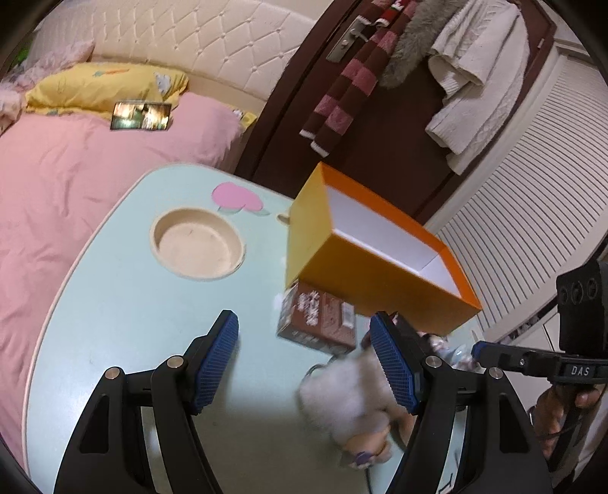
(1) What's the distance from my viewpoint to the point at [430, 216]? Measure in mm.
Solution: 914
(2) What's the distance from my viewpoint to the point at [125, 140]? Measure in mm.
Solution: 357
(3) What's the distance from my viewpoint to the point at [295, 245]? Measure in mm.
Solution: 207
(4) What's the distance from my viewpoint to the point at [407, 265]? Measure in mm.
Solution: 345
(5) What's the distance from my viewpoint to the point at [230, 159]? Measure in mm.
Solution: 662
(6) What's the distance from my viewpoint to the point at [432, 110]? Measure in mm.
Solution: 619
